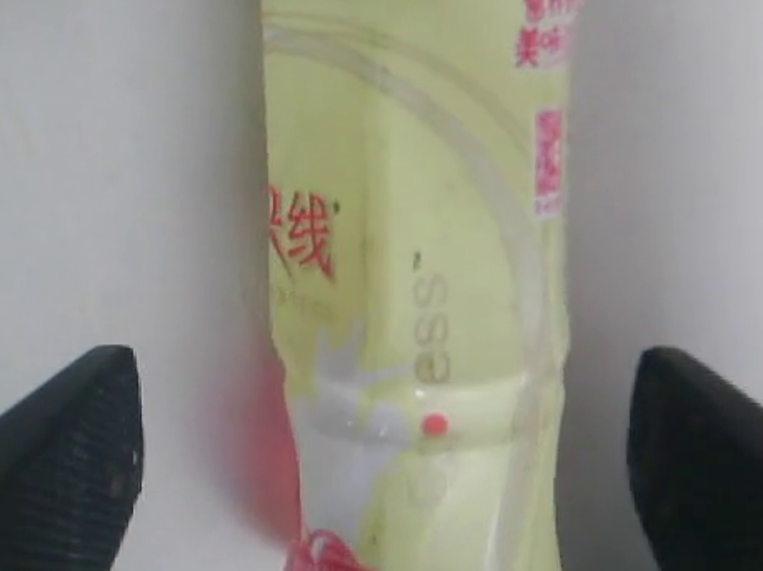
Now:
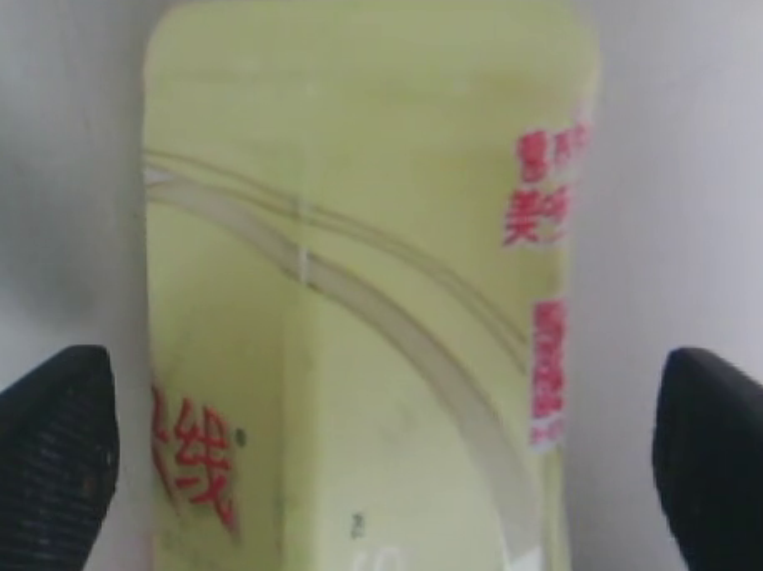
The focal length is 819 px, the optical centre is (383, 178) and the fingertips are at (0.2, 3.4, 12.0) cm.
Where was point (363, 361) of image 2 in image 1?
[418, 144]
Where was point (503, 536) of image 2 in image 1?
[516, 276]
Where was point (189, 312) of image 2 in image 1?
[296, 128]
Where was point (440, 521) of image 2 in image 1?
[473, 261]
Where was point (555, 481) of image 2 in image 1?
[552, 242]
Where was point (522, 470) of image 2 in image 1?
[528, 230]
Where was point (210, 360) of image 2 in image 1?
[314, 157]
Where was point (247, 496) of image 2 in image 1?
[341, 248]
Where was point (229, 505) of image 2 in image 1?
[328, 258]
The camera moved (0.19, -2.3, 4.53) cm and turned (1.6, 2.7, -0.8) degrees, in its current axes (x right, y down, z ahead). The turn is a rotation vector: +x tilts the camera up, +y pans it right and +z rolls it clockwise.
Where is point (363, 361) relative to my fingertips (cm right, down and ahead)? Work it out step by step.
Match in image 1: (418, 144)
Lens distortion: small
Corrected for the turn = (418, 144) rotated by (-1.6, -2.7, 0.8) degrees = (380, 167)
Disparity in y = 167 − 361 = -194 px
Pixels from centre = 167 − 178 = -11 px
Depth = (focal length × move down − pixels from centre × move ahead) / disparity = (819 × (-2.3) − (-11) × 4.53) / (-194) = (-1883.7 − (-49.83)) / (-194) = -1833.87 / (-194) = 9.5 cm
Right of the camera = (x − centre x) × depth / focal length = (363 − 383) × 9.5 / 819 = -0.2 cm
Down from the camera = (y − centre y) × depth / focal length = (361 − 178) × 9.5 / 819 = 2.1 cm
Offset = (right, down, depth) − fingertips = (-0.2, 2.1, 9.5) − (0.2, 3.4, 12.0) = (-0.4, -1.3, -2.5) cm
Between the fingers? no
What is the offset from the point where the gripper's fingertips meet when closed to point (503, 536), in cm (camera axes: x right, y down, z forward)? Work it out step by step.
Match in image 1: (516, 276)
Lens distortion: small
Corrected for the turn = (516, 276) rotated by (-1.6, -2.7, 0.8) degrees = (476, 300)
Disparity in y = 300 − 536 = -236 px
Pixels from centre = 300 − 178 = 122 px
Depth = (focal length × move down − pixels from centre × move ahead) / disparity = (819 × (-2.3) − 122 × 4.53) / (-236) = (-1883.7 − 552.66) / (-236) = -2436.36 / (-236) = 10.3 cm
Right of the camera = (x − centre x) × depth / focal length = (503 − 383) × 10.3 / 819 = 1.5 cm
Down from the camera = (y − centre y) × depth / focal length = (536 − 178) × 10.3 / 819 = 4.5 cm
Offset = (right, down, depth) − fingertips = (1.5, 4.5, 10.3) − (0.2, 3.4, 12.0) = (1.3, 1.1, -1.7) cm
Between the fingers? yes
